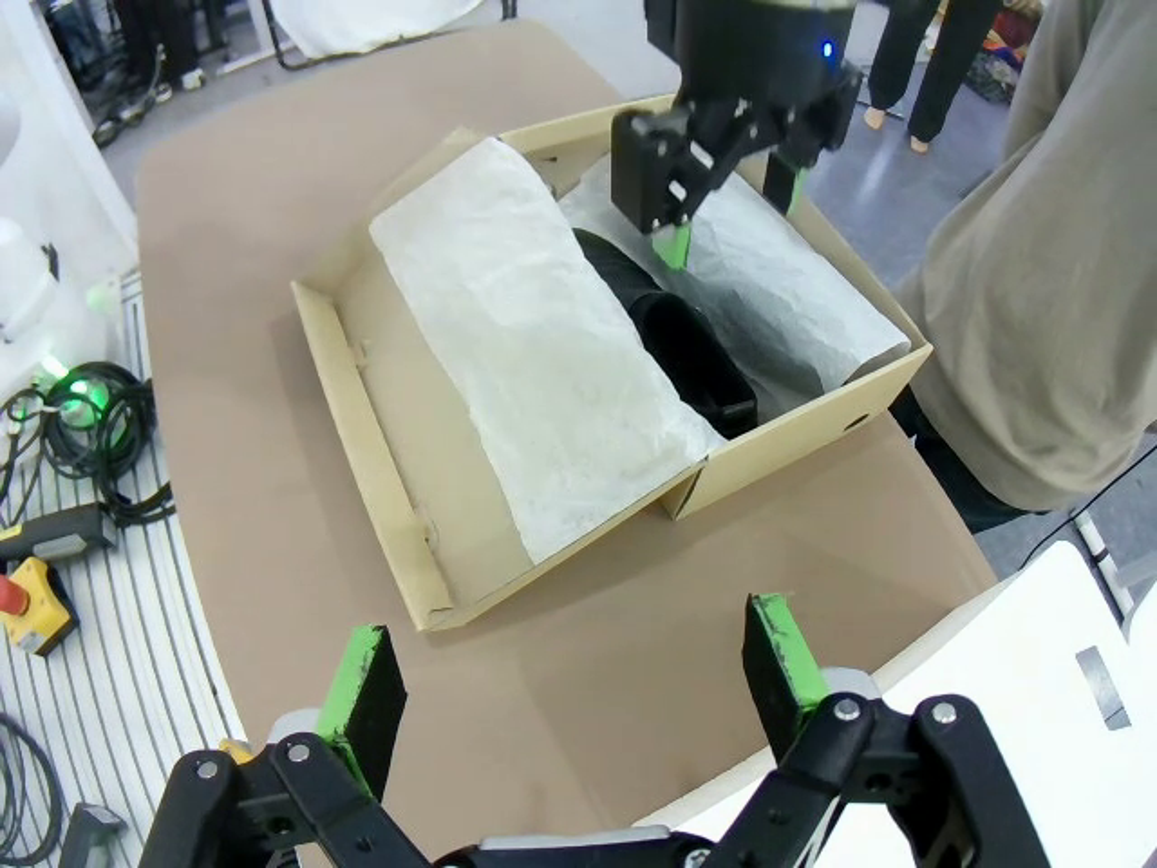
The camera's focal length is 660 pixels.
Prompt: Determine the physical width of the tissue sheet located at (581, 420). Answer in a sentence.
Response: The true width of the tissue sheet located at (581, 420) is 13.3 cm.

